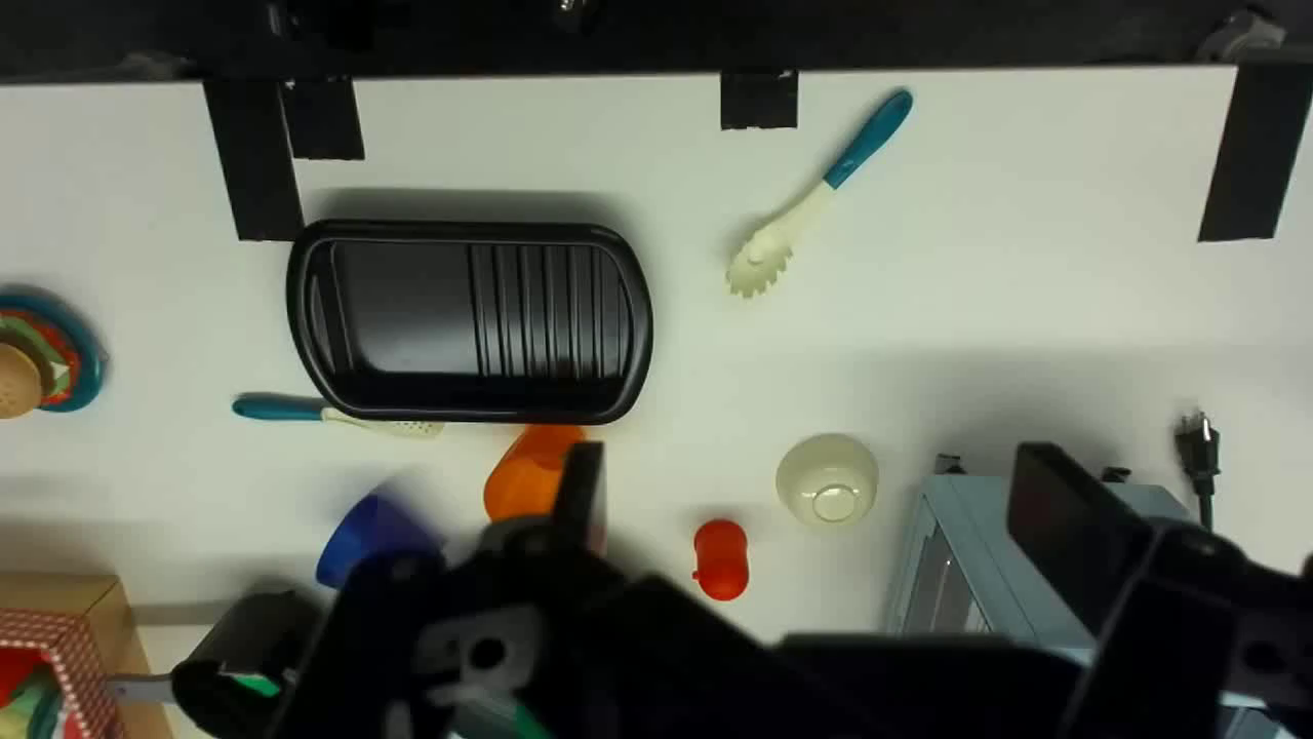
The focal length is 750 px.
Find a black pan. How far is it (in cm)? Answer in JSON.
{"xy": [424, 309], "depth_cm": 55.4}
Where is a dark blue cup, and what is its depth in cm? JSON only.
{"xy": [372, 536], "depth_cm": 59.6}
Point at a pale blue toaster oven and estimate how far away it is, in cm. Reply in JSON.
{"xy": [983, 558], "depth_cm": 49.6}
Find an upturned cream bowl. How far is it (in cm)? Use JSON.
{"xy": [828, 477], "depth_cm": 57.6}
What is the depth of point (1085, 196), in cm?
50.9
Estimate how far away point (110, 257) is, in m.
0.544
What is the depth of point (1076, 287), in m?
0.539
